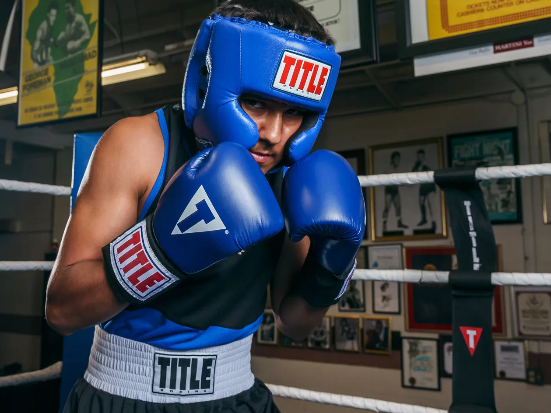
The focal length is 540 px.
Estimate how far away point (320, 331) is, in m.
5.102
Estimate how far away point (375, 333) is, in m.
4.832
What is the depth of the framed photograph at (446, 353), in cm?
448.4
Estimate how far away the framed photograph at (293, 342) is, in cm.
526.2
